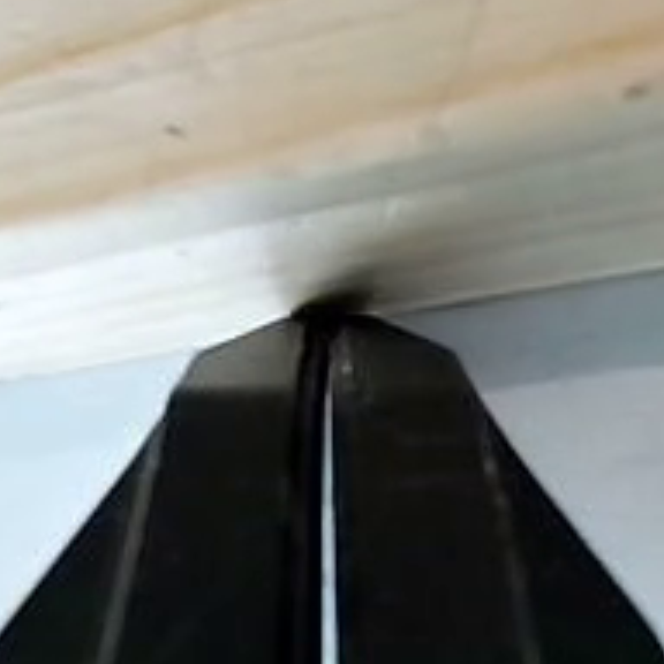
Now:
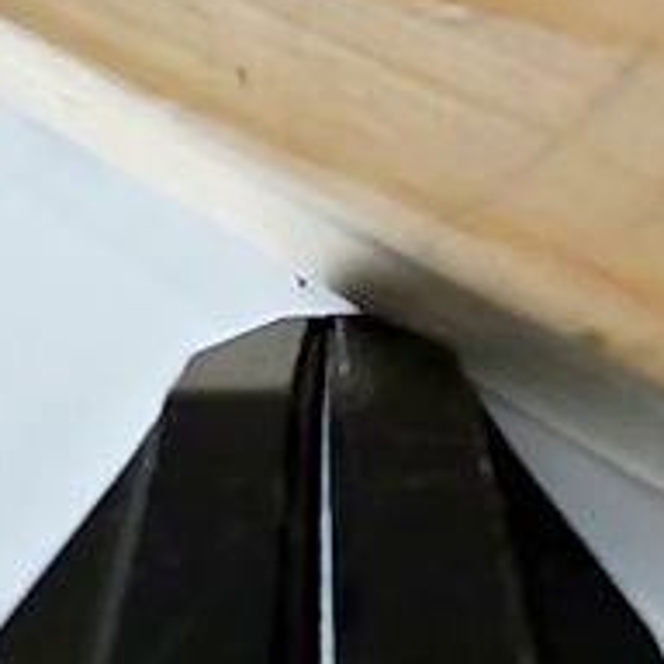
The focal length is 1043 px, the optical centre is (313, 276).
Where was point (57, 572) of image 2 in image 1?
on the gripper
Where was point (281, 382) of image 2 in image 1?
on the gripper
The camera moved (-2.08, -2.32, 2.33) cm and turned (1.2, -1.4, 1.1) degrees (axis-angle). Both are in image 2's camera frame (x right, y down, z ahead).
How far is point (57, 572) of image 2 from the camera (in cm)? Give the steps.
Same point in image 1: it moves with the camera, so can't triangulate
Estimated depth ≈ 6.5 cm
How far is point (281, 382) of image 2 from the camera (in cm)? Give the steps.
Same point in image 1: it moves with the camera, so can't triangulate
Estimated depth ≈ 7.6 cm
